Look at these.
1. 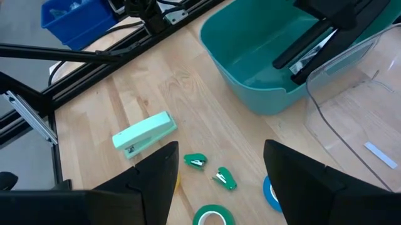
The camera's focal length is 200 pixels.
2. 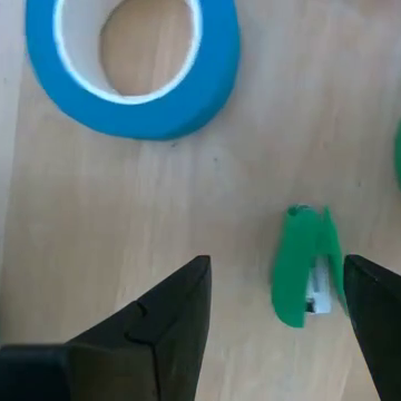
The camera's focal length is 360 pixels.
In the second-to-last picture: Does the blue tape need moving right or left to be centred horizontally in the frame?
left
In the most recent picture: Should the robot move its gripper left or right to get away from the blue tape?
right
